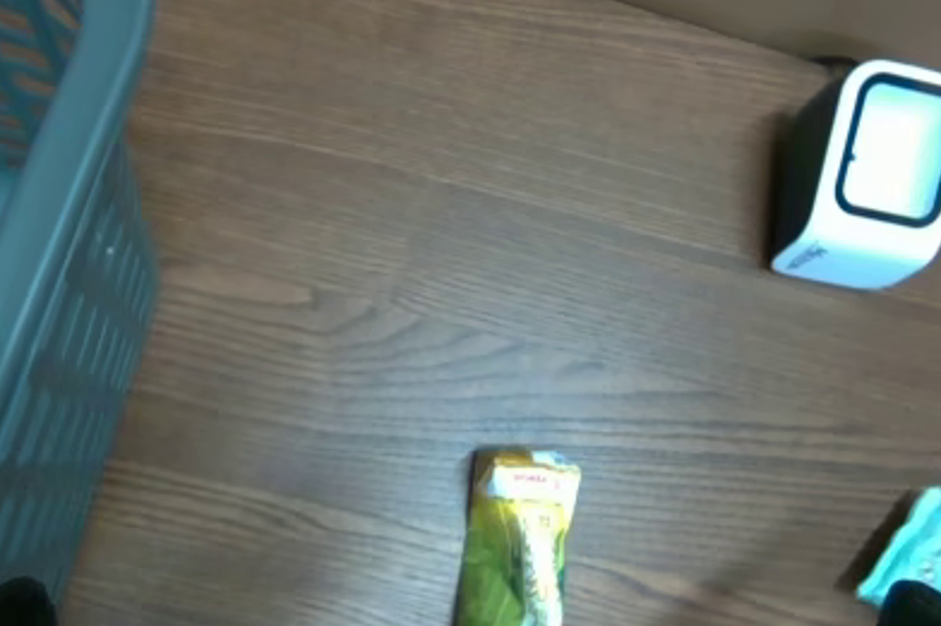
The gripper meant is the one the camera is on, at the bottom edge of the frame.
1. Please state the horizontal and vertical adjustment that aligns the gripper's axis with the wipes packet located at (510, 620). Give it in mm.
It's 32 millimeters to the right and 244 millimeters down.
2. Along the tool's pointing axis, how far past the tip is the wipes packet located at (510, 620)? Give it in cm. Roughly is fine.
Around 24 centimeters to go.
